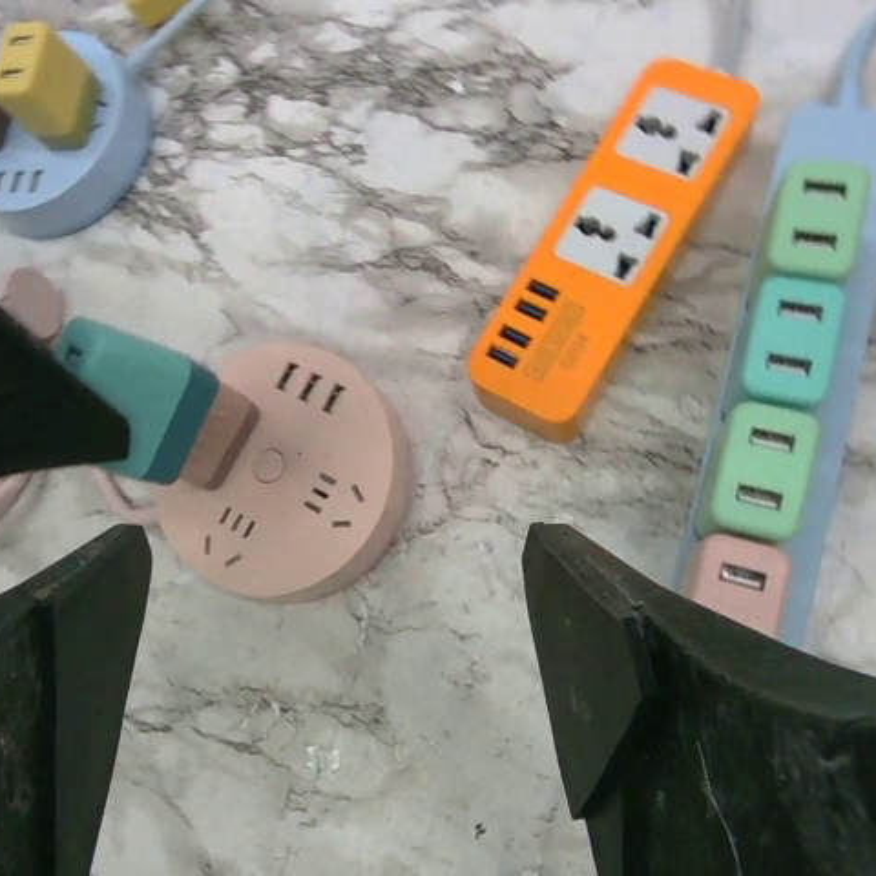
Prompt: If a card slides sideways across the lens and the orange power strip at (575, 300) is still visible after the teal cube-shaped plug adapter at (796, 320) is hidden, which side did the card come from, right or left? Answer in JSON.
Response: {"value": "right"}

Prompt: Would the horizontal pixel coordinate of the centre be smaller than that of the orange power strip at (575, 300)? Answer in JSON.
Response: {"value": "yes"}

